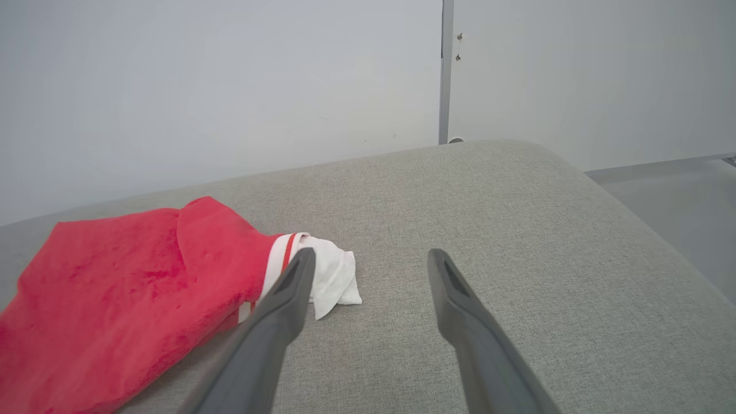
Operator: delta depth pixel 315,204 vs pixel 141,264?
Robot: 10.8 centimetres more distance.
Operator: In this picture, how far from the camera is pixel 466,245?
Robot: About 28.3 centimetres.
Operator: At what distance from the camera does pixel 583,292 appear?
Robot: The depth is 23.7 centimetres.
